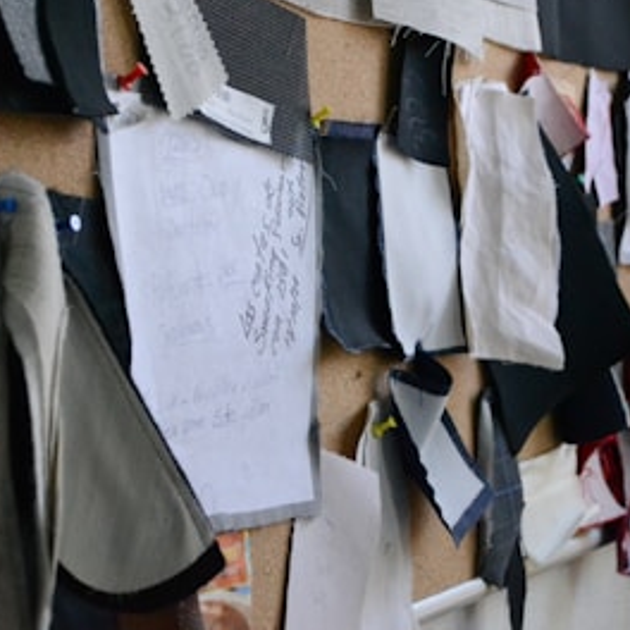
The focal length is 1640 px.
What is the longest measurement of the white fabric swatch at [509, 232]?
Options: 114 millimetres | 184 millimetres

184 millimetres

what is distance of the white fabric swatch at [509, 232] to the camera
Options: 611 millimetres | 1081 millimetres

1081 millimetres

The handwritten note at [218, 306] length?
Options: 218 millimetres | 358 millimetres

218 millimetres

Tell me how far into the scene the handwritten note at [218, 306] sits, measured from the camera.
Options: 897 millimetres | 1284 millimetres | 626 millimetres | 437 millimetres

897 millimetres

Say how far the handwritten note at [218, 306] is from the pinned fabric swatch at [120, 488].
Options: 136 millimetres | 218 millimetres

136 millimetres

